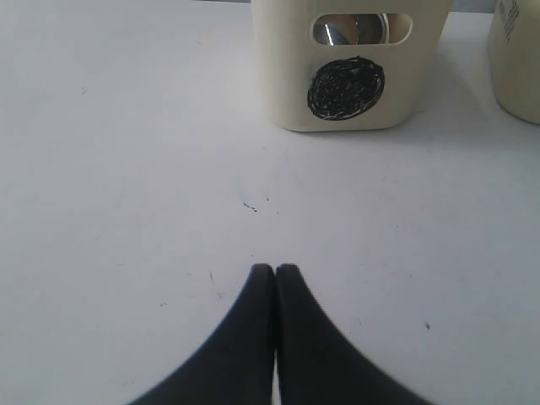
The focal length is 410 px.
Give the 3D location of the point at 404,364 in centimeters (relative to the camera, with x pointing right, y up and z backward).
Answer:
(7.0, -9.3, -21.6)

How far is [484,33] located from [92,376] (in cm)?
63.5

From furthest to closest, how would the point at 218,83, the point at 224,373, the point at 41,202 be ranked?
the point at 218,83 → the point at 41,202 → the point at 224,373

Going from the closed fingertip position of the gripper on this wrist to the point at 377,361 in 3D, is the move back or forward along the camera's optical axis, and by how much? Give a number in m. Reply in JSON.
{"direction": "forward", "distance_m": 0.097}

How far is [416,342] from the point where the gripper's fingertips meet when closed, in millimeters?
142

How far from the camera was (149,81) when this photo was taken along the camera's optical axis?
445 millimetres

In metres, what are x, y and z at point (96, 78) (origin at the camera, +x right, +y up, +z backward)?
(-0.183, 0.113, -0.446)

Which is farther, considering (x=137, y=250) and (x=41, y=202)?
(x=41, y=202)

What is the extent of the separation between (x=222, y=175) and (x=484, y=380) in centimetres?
21.5

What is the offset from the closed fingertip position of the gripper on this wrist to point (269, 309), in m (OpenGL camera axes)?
(-0.001, 0.004, 0.029)

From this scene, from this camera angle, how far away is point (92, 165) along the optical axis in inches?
13.10

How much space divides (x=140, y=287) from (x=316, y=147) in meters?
0.191

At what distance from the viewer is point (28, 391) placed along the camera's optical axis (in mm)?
199

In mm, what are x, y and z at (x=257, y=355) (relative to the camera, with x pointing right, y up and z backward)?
(-2, -30, -73)

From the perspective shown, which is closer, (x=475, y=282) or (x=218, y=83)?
(x=475, y=282)

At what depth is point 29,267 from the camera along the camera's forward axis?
0.835ft

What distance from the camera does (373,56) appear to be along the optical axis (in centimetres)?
31.0

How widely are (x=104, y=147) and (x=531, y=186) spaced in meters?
0.349

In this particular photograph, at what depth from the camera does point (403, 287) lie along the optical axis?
0.253 metres

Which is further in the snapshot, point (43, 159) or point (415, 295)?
point (43, 159)

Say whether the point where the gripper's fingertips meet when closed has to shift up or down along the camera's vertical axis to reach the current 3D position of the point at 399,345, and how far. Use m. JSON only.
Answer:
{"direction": "down", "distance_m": 0.055}

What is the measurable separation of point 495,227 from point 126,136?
303mm

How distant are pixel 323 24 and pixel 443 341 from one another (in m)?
0.254

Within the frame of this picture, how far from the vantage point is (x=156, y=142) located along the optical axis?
1.185 ft

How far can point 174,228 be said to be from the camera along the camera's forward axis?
0.930 feet

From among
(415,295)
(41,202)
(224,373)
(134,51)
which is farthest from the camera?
(134,51)

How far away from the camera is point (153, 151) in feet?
1.149
